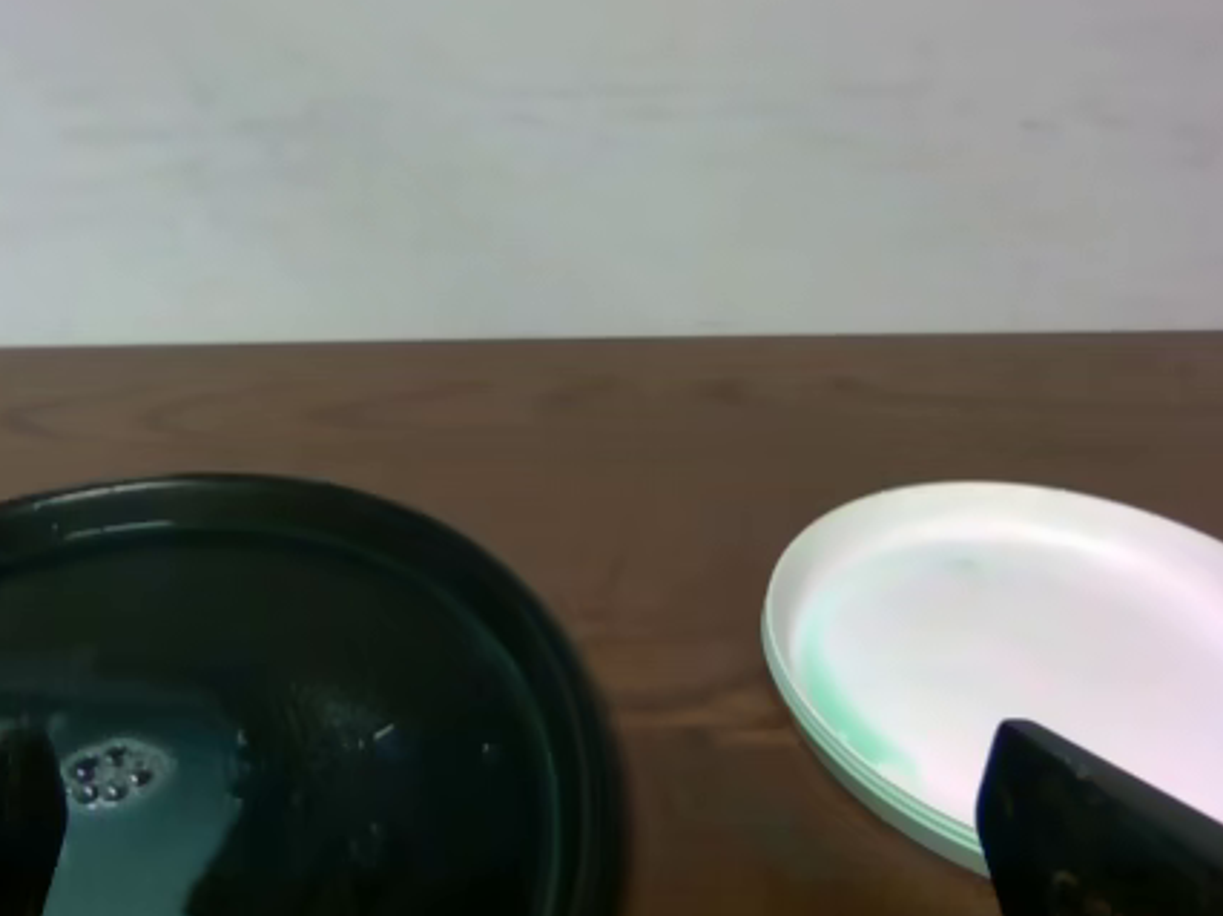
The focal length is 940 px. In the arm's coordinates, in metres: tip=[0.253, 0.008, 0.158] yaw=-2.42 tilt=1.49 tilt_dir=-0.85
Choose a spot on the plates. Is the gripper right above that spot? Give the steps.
Plates: at (1075, 653)
Where the gripper would land: below the image
Offset right in the image ≈ 0.193 m
Offset up in the image ≈ 0.191 m
Image right, in the arm's axes = (cos(yaw), sin(yaw)) = (cos(-2.42), sin(-2.42)) = (-0.751, -0.661)
Image up, in the arm's axes = (-sin(yaw), cos(yaw)) = (0.661, -0.751)
Move = offset right · image right + offset up · image up = 0.193 · (-0.751, -0.661) + 0.191 · (0.661, -0.751) = (-0.019, -0.271) m
Goal = tip + move = (0.253, 0.008) + (-0.019, -0.271) = (0.234, -0.263) m
Length of the move = √((-0.019)² + (-0.271)²) = 0.272 m
Lined up (within 0.02 m)? 0.272 ≥ 0.02, so no
